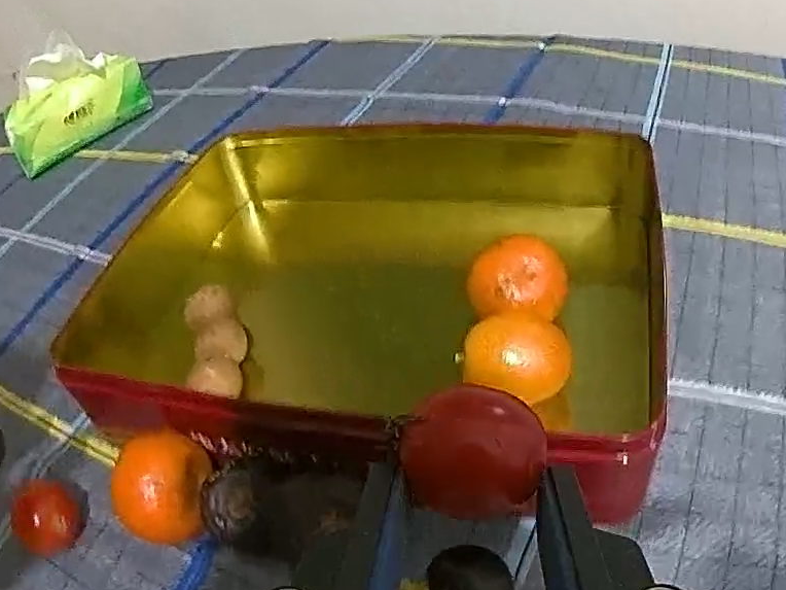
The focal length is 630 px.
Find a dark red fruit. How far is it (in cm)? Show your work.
Pixel: (470, 451)
Edges: (399, 452), (545, 452)
Size in pixels = 545 − 399 = 146 px
Real size ≈ 2.7 cm
Depth = focal length × real size / size in pixels = 630 × 2.7 / 146 = 11.7 cm
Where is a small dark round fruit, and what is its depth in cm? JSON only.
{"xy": [470, 586], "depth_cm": 17.4}
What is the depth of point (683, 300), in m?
0.277
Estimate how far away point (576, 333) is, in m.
0.267
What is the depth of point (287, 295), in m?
0.302
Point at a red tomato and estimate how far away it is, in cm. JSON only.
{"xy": [47, 521], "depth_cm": 19.7}
